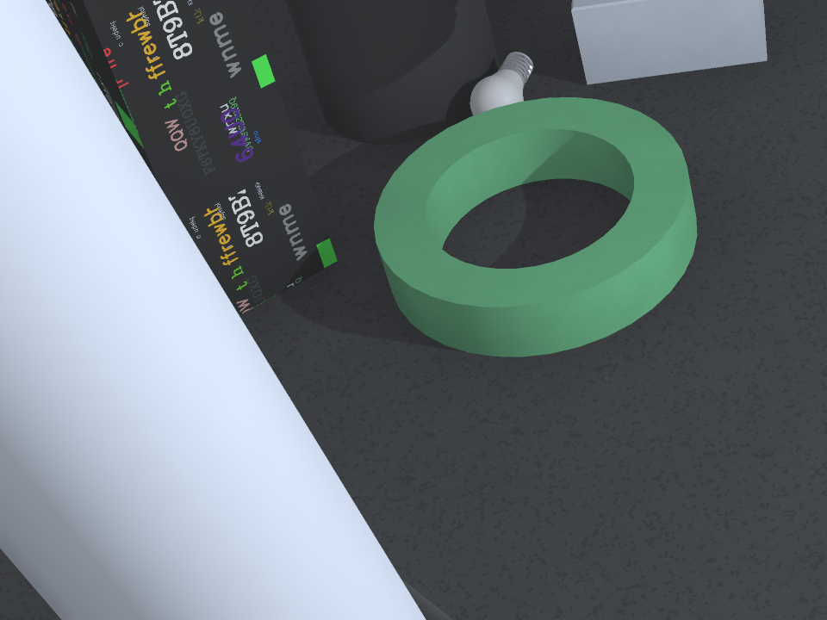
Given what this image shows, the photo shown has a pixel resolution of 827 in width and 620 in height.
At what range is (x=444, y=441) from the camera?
663 millimetres

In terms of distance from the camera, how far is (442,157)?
0.74 m

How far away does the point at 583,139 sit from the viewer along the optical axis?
2.394ft

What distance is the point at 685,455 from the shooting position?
633mm

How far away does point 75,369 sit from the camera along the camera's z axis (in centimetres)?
31.5

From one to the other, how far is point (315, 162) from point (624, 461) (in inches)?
8.55

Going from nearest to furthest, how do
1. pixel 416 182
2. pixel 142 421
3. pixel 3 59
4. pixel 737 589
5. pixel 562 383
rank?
pixel 3 59, pixel 142 421, pixel 737 589, pixel 562 383, pixel 416 182

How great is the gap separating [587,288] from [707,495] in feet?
0.28

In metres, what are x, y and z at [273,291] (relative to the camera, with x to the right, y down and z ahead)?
(-0.052, -0.007, 0.735)

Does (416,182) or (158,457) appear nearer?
(158,457)

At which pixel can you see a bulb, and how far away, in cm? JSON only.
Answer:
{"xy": [502, 84], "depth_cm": 76.7}

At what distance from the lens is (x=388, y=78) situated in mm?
767

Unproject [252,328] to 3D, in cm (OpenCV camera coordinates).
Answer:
(-5.9, 0.7, 72.7)

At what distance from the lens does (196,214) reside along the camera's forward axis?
700 mm

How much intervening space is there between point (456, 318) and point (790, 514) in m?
0.14

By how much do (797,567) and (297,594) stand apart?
0.26 meters

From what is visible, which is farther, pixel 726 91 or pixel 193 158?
pixel 726 91

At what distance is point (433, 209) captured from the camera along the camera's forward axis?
72.6 cm
